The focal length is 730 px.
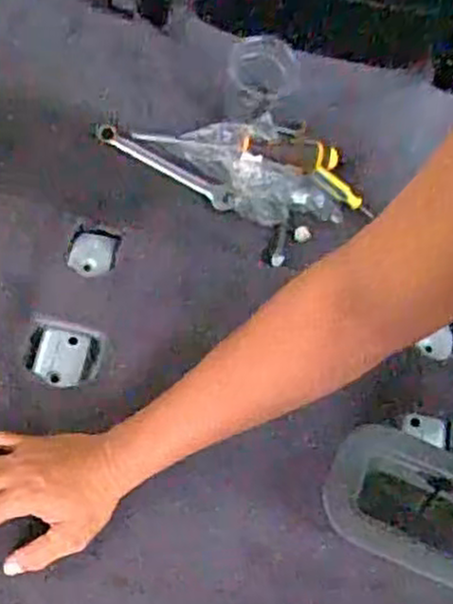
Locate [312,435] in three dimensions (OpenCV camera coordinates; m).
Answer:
(0.074, 0.117, 0.637)

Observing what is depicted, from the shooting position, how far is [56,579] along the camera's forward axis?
0.55m

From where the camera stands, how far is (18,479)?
55.1cm

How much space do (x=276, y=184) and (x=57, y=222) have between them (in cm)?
25.3

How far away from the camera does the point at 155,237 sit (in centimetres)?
80.2

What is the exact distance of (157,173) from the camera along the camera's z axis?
0.88 metres

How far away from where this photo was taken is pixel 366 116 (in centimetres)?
101.2

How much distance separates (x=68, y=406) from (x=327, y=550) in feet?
0.85

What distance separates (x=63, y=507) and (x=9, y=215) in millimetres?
344

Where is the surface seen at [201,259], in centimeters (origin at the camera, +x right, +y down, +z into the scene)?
(-2.8, -4.2, 78.7)

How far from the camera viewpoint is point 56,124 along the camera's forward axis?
0.90 m

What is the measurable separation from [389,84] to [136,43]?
31.6cm

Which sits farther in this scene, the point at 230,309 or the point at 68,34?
the point at 68,34

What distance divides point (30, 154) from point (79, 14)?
20.4 centimetres

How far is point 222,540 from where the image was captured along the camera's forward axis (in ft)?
1.95

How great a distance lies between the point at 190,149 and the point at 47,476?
0.47 m

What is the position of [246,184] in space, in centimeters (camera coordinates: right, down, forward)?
(2.0, -12.9, 87.9)

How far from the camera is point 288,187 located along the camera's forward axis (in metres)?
0.88

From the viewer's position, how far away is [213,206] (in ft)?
2.84
